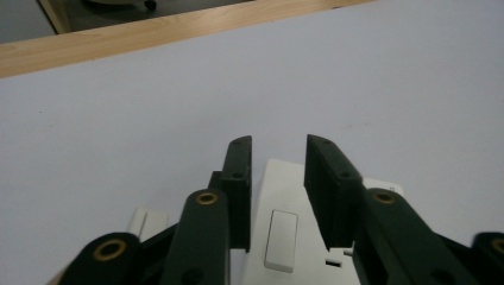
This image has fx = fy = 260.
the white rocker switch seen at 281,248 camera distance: 13 cm
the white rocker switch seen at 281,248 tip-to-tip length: 3 cm
